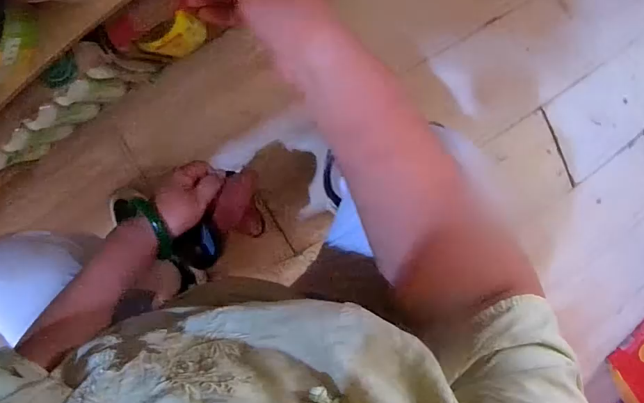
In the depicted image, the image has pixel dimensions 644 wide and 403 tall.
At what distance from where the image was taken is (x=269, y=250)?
2.685 feet

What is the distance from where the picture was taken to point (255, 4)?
0.237 meters

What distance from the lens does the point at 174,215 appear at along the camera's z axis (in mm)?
438

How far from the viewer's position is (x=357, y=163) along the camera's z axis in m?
0.269

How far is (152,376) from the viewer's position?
230 mm

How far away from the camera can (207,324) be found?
0.286 metres

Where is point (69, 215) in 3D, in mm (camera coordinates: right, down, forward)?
(-538, 42, 807)

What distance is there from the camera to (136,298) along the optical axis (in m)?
0.374

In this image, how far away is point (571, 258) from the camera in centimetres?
87.5

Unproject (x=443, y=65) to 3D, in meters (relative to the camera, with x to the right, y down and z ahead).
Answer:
(0.234, -0.250, 0.761)

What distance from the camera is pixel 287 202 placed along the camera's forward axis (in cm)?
80.1
